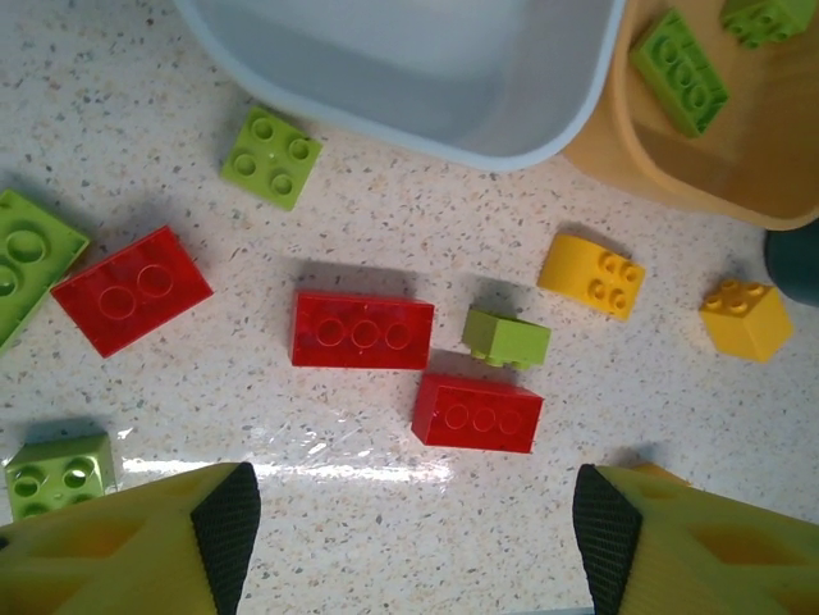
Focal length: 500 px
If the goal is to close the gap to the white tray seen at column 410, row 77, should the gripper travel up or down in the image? up
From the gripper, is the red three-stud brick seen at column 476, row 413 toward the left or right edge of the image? right
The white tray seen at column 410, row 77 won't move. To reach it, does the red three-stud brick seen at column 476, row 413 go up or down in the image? up
